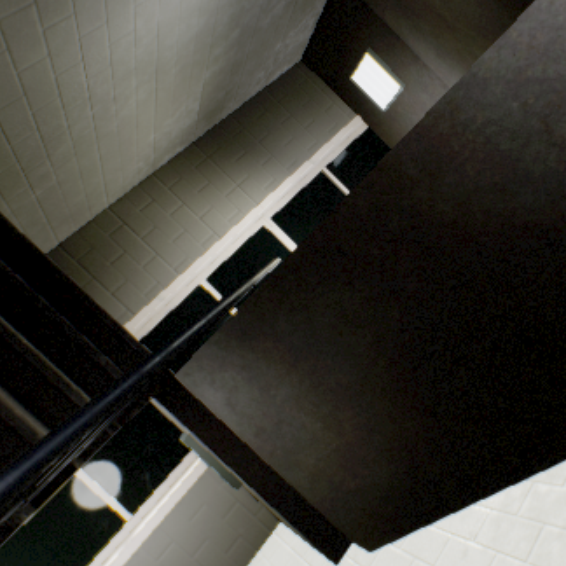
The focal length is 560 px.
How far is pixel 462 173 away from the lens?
195 cm

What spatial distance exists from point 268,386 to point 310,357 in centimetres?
37

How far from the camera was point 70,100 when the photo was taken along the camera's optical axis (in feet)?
11.0

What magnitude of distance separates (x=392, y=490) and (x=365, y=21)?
4011 millimetres

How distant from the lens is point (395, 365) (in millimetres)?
2581

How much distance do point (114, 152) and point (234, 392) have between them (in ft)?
7.33

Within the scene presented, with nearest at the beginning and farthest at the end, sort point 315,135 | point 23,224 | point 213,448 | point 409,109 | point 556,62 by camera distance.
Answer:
point 556,62 → point 213,448 → point 23,224 → point 409,109 → point 315,135

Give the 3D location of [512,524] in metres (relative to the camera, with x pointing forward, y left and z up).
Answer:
(2.42, -1.00, -1.04)

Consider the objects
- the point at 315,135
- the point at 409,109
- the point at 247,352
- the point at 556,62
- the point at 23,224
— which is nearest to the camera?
the point at 556,62

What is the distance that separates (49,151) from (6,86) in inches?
34.3

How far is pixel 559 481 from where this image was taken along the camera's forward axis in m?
2.34

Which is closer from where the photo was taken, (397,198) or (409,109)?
(397,198)

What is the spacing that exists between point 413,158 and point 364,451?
5.34ft

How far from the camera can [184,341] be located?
194 centimetres

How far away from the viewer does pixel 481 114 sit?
1808 mm

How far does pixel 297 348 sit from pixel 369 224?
0.83 m

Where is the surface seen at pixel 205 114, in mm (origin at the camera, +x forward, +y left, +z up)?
(5243, 687, 1576)

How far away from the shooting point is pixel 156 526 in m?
4.96

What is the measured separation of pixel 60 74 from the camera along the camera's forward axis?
9.99ft

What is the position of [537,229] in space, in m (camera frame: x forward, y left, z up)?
(1.92, -0.94, 0.19)

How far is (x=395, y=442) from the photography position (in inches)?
111

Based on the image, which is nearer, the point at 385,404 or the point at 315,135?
the point at 385,404

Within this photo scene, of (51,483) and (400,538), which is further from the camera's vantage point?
(400,538)
